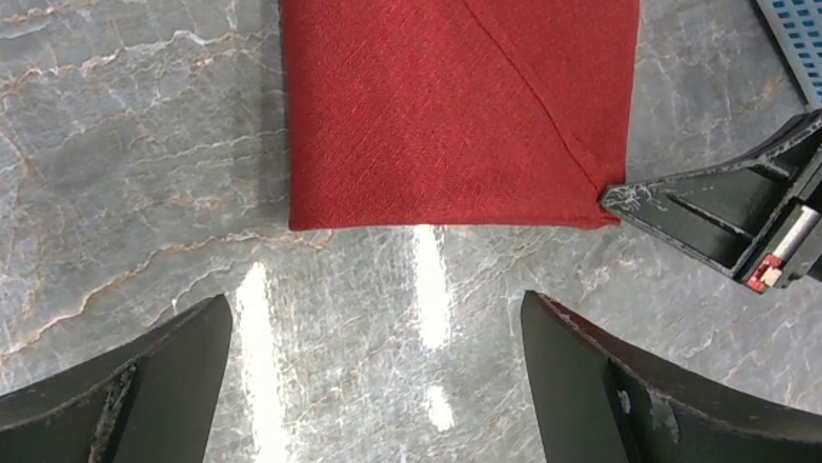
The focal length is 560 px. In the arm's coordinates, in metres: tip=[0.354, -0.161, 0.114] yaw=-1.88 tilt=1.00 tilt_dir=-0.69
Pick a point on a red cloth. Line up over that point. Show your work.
Red cloth: pixel (460, 26)
Going straight down, the gripper lands at: (256, 286)
Offset right in the picture ≈ 0.099 m
Offset up in the picture ≈ 0.126 m
Picture right, in the arm's axes = (cos(yaw), sin(yaw)) = (cos(-1.88), sin(-1.88)) = (-0.304, -0.953)
Picture up, in the arm's axes = (-sin(yaw), cos(yaw)) = (0.953, -0.304)
Move = offset right · picture right + offset up · picture up = 0.099 · (-0.304, -0.953) + 0.126 · (0.953, -0.304) = (0.090, -0.133) m
Goal = tip + move = (0.354, -0.161) + (0.090, -0.133) = (0.444, -0.294) m
Distance to move = √(0.090² + (-0.133)²) = 0.161 m
Lined up already (within 0.02 m)? 0.161 ≥ 0.02, so no
